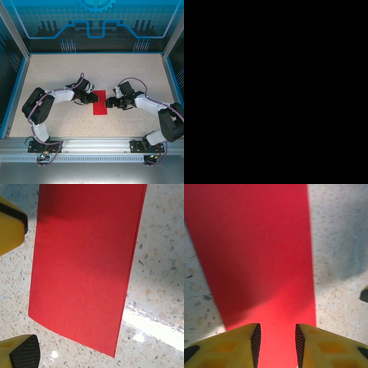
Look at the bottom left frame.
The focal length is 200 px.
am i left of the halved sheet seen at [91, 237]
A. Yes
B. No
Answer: B.
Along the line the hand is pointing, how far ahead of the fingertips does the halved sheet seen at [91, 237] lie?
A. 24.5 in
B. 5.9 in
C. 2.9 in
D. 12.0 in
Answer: C.
